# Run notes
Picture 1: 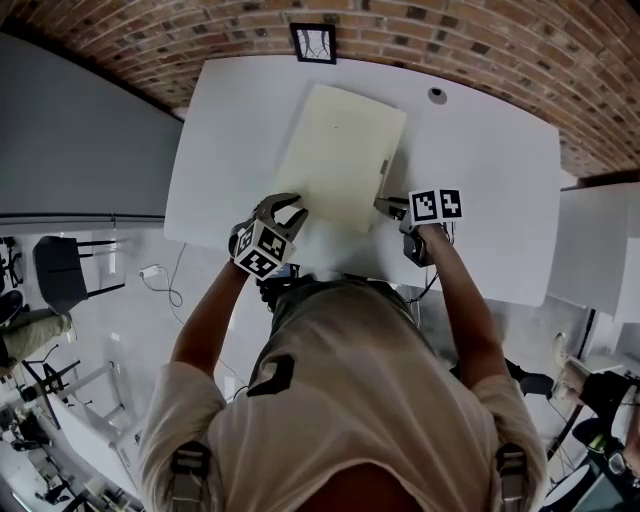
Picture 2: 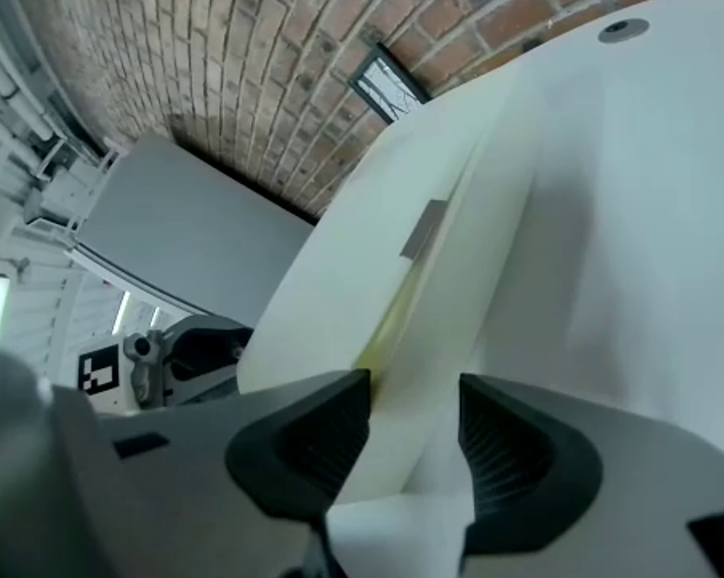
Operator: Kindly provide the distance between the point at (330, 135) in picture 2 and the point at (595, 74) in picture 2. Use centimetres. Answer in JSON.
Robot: {"answer_cm": 57.7}
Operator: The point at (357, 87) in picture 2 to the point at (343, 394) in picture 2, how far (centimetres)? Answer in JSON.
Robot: {"answer_cm": 50.3}
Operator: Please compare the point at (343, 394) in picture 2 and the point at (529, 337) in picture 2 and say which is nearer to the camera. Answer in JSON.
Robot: {"answer": "point at (343, 394) in picture 2"}
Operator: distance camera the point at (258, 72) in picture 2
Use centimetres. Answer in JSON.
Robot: {"answer_cm": 42.5}
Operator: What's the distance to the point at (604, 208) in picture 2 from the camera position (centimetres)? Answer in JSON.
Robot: {"answer_cm": 8.8}
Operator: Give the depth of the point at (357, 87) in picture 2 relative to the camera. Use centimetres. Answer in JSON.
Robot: {"answer_cm": 37.3}
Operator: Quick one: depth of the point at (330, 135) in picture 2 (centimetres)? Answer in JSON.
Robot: {"answer_cm": 55.7}
